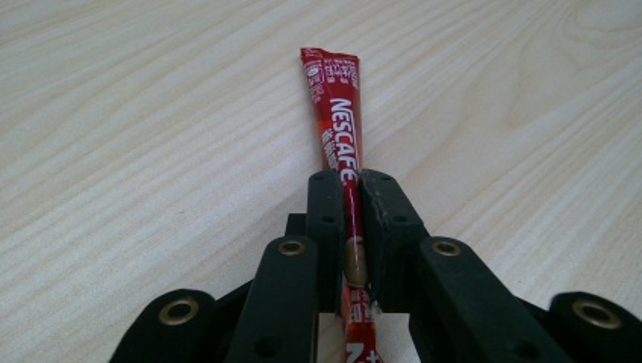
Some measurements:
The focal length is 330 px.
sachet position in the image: (338, 114)
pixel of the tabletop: (137, 120)
